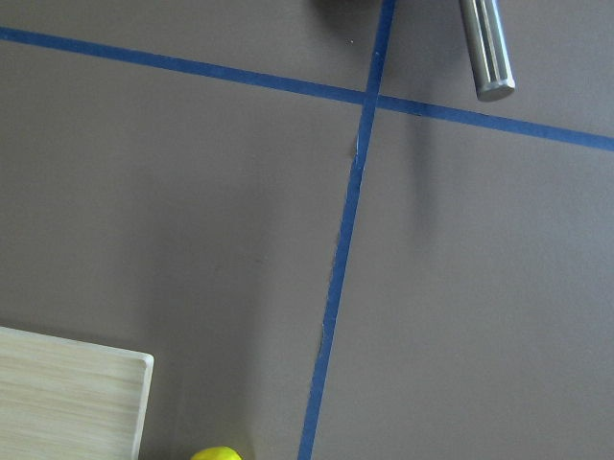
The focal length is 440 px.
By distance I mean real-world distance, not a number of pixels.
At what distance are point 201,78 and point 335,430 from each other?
11.69 inches

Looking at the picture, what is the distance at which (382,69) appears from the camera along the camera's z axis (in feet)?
1.149

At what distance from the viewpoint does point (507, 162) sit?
1.149 ft

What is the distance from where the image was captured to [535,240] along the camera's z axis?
350 mm

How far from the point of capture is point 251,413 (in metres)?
0.348

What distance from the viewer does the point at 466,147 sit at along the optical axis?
350mm

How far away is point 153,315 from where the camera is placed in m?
0.348

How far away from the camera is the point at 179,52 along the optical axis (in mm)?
350

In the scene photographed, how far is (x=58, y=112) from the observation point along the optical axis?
350 millimetres

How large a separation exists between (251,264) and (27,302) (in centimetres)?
17.9

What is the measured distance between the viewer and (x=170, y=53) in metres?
0.350

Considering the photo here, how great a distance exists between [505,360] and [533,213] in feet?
0.390

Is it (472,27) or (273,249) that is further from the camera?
(273,249)

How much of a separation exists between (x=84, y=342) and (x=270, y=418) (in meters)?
0.156

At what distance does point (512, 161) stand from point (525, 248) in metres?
0.070

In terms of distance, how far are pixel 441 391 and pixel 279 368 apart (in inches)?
5.07

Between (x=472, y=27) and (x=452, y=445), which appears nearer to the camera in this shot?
(x=472, y=27)

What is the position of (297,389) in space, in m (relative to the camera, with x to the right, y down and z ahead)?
(-0.008, 0.127, 0.348)

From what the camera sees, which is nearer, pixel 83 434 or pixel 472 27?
pixel 472 27

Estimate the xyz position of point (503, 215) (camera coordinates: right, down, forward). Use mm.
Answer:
(154, -11, 350)

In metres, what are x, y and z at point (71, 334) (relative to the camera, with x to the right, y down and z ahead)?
(-0.186, 0.084, 0.348)
